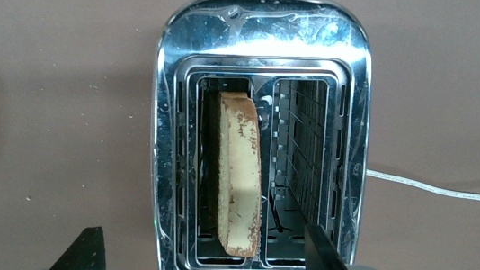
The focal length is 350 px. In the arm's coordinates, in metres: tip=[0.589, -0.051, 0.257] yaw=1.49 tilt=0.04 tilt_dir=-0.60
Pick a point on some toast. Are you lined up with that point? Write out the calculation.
Toast: at (238, 172)
Going straight down, the gripper lands at: (214, 166)
Gap right in the picture ~ 0.018 m
Gap up in the picture ~ 0.016 m
Picture right, in the arm's axes = (cos(yaw), sin(yaw)) = (cos(1.49), sin(1.49)) = (0.081, 0.997)
Picture up, in the arm's axes = (-sin(yaw), cos(yaw)) = (-0.997, 0.081)
Move = gap right * picture right + gap up * picture up = 0.018 * (0.081, 0.997) + 0.016 * (-0.997, 0.081) = (-0.014, 0.019) m
Target = tip + move = (0.589, -0.051) + (-0.014, 0.019) = (0.575, -0.032) m
Distance to move = sqrt((-0.014)**2 + 0.019**2) = 0.024 m
Lined up (within 0.02 m)? 0.024 >= 0.02, so no
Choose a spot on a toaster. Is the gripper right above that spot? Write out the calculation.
Toaster: at (348, 68)
Going straight down, the gripper lands at: (214, 166)
Gap right in the picture ~ 0.092 m
Gap up in the picture ~ 0.073 m
Picture right, in the arm's axes = (cos(yaw), sin(yaw)) = (cos(1.49), sin(1.49)) = (0.081, 0.997)
Picture up, in the arm's axes = (-sin(yaw), cos(yaw)) = (-0.997, 0.081)
Move = gap right * picture right + gap up * picture up = 0.092 * (0.081, 0.997) + 0.073 * (-0.997, 0.081) = (-0.065, 0.098) m
Target = tip + move = (0.589, -0.051) + (-0.065, 0.098) = (0.524, 0.047) m
Distance to move = sqrt((-0.065)**2 + 0.098**2) = 0.118 m
Lined up (within 0.02 m)? 0.118 >= 0.02, so no
